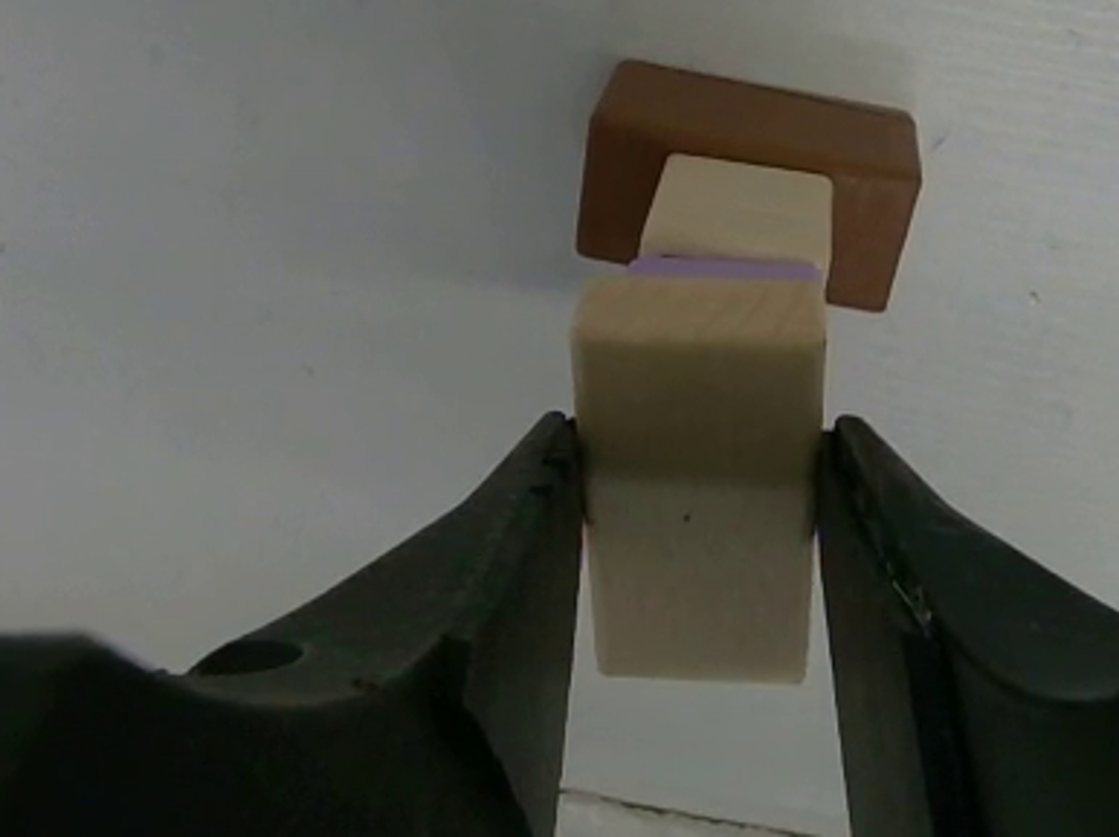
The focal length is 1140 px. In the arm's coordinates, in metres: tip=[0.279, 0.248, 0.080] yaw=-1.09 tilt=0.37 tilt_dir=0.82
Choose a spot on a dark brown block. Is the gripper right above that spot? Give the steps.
Dark brown block: pixel (760, 117)
Going straight down, the gripper lands at: (700, 435)
Error right in the picture ≈ 0.001 m
Error up in the picture ≈ 0.013 m
Picture right, in the arm's axes = (cos(yaw), sin(yaw)) = (cos(-1.09), sin(-1.09)) = (0.462, -0.887)
Picture up, in the arm's axes = (-sin(yaw), cos(yaw)) = (0.887, 0.462)
Move = error right * picture right + error up * picture up = 0.001 * (0.462, -0.887) + 0.013 * (0.887, 0.462) = (0.012, 0.005) m
Target = tip + move = (0.279, 0.248) + (0.012, 0.005) = (0.291, 0.253) m
Length of the move = sqrt(0.012^2 + 0.005^2) = 0.013 m
Lined up (within 0.02 m)? 0.013 < 0.02, so yes
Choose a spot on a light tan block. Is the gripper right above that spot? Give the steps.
Light tan block: pixel (697, 453)
Going straight down, the gripper lands at: (700, 435)
Error right in the picture ≈ 0.001 m
Error up in the picture ≈ 0.003 m
Picture right, in the arm's axes = (cos(yaw), sin(yaw)) = (cos(-1.09), sin(-1.09)) = (0.462, -0.887)
Picture up, in the arm's axes = (-sin(yaw), cos(yaw)) = (0.887, 0.462)
Move = error right * picture right + error up * picture up = 0.001 * (0.462, -0.887) + 0.003 * (0.887, 0.462) = (0.003, 0.000) m
Target = tip + move = (0.279, 0.248) + (0.003, 0.000) = (0.282, 0.248) m
Length of the move = sqrt(0.003^2 + 0.000^2) = 0.003 m
Lined up (within 0.02 m)? 0.003 < 0.02, so yes
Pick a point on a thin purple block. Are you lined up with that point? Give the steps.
Thin purple block: pixel (726, 270)
Going straight down, the gripper lands at: (700, 435)
Error right in the picture ≈ 0.003 m
Error up in the picture ≈ 0.019 m
Picture right, in the arm's axes = (cos(yaw), sin(yaw)) = (cos(-1.09), sin(-1.09)) = (0.462, -0.887)
Picture up, in the arm's axes = (-sin(yaw), cos(yaw)) = (0.887, 0.462)
Move = error right * picture right + error up * picture up = 0.003 * (0.462, -0.887) + 0.019 * (0.887, 0.462) = (0.018, 0.006) m
Target = tip + move = (0.279, 0.248) + (0.018, 0.006) = (0.297, 0.254) m
Length of the move = sqrt(0.018^2 + 0.006^2) = 0.019 m
Lined up (within 0.02 m)? 0.019 < 0.02, so yes
